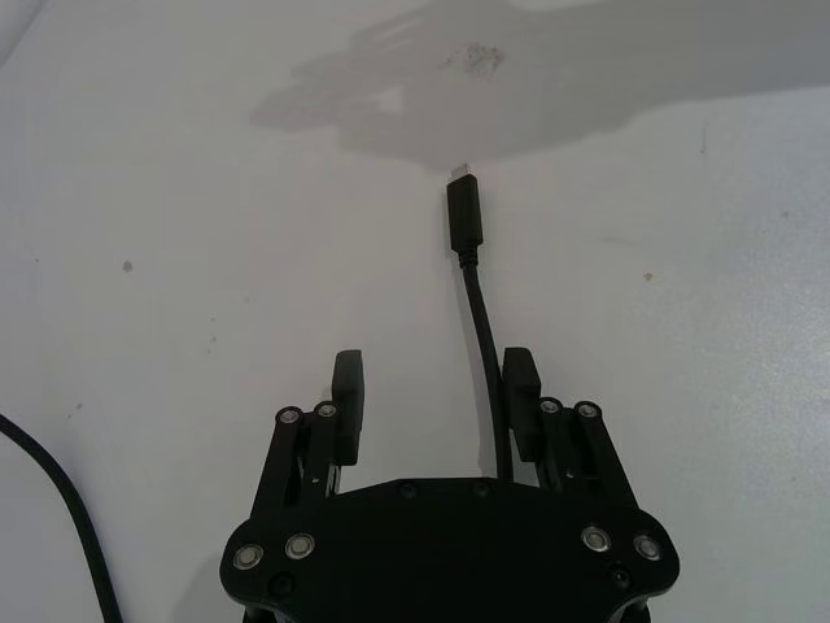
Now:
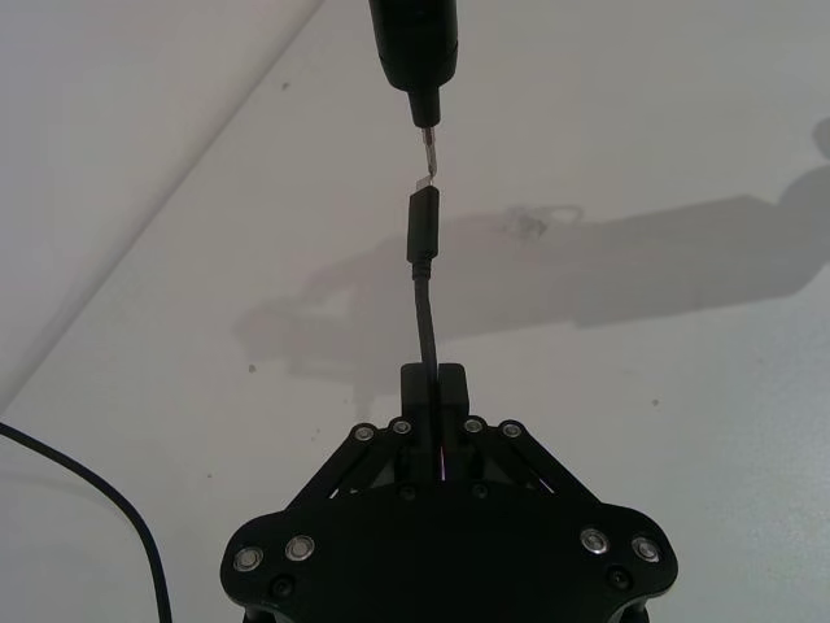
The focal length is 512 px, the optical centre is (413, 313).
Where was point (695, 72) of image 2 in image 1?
out of view
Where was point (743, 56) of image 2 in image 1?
out of view
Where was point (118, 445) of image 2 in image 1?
out of view
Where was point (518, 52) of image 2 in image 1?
out of view
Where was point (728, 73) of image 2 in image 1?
out of view
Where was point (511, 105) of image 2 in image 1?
out of view
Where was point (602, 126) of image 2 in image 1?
out of view
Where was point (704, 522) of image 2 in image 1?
[726, 413]
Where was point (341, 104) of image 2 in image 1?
out of view
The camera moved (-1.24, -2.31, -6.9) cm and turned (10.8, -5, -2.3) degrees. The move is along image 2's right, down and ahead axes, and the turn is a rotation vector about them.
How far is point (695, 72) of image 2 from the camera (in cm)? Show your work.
In image 1: out of view, so can't triangulate
Depth ≈ 31.9 cm
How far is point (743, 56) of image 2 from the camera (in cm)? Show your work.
In image 1: out of view, so can't triangulate
Depth ≈ 31.3 cm
